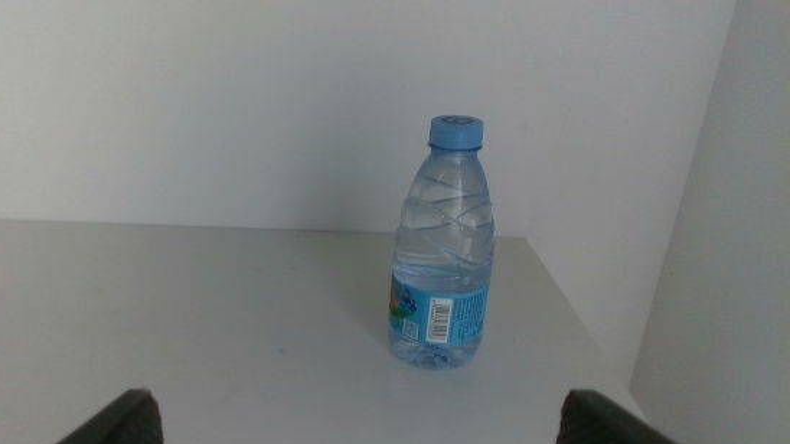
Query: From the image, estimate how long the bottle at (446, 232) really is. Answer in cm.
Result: 16.8cm.
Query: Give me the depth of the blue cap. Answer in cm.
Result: 38.4cm.
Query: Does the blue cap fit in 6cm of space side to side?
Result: Yes.
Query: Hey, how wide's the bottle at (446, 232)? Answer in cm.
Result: 6.4cm.
